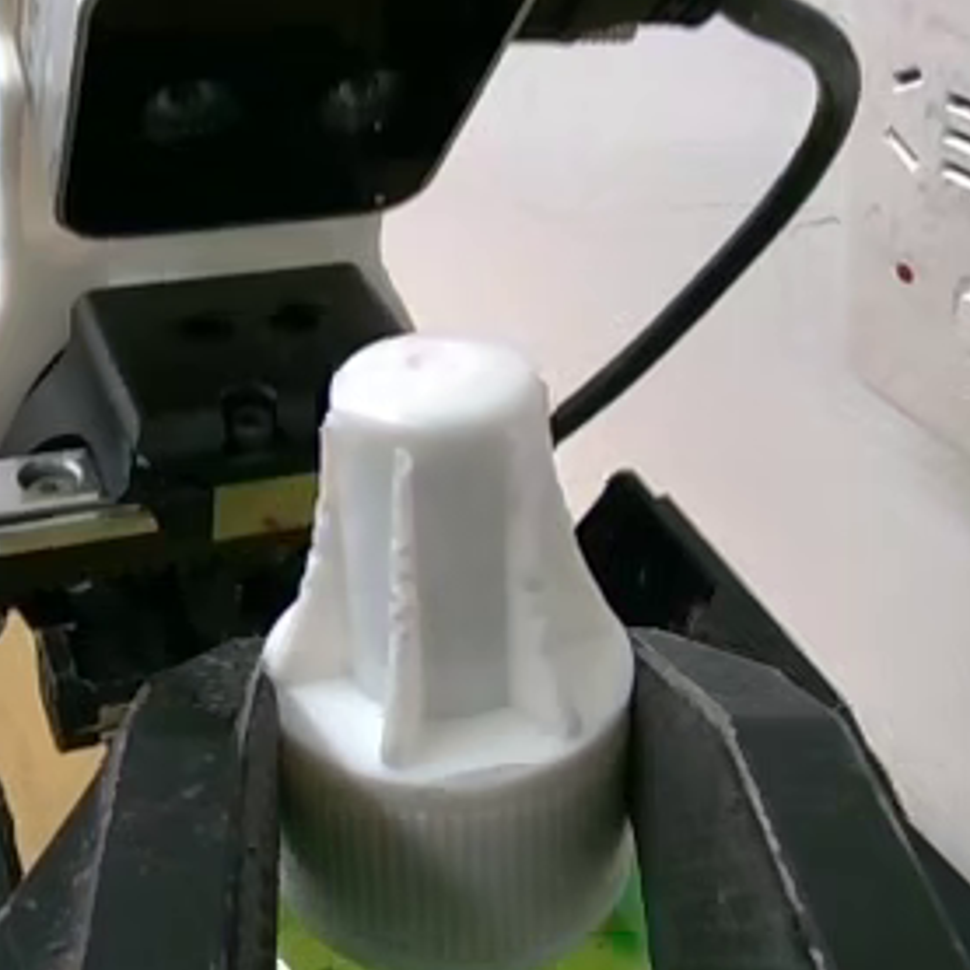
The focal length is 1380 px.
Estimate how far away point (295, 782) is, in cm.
9.2
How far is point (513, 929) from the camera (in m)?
0.093
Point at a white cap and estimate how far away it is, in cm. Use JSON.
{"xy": [453, 670], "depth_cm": 8.8}
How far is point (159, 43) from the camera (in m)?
0.117
